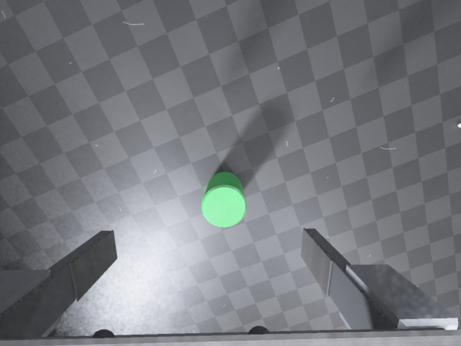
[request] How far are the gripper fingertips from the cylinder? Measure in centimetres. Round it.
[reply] 3 cm.
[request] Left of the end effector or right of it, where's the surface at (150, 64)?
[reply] Left.
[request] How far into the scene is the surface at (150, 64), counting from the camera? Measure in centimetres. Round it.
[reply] 14 cm.
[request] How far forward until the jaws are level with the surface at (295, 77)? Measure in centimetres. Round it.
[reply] 7 cm.
